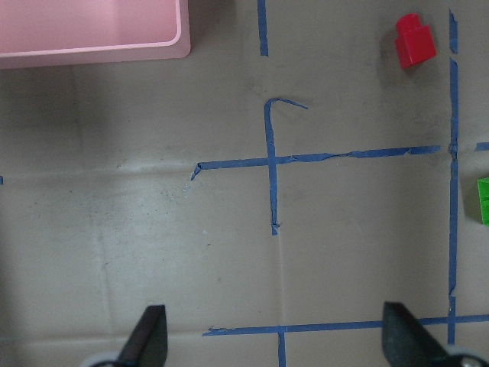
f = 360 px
horizontal and vertical end effector correction for the red block near (415, 45) - 186 mm right, then 190 mm up
TCP to the red block near (415, 45) along tool axis - 279 mm
